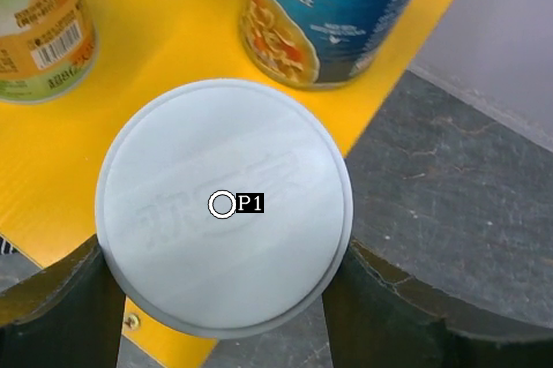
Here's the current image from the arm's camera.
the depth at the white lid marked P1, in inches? Depth: 4.4 inches.
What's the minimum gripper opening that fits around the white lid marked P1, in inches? Something like 2.5 inches.
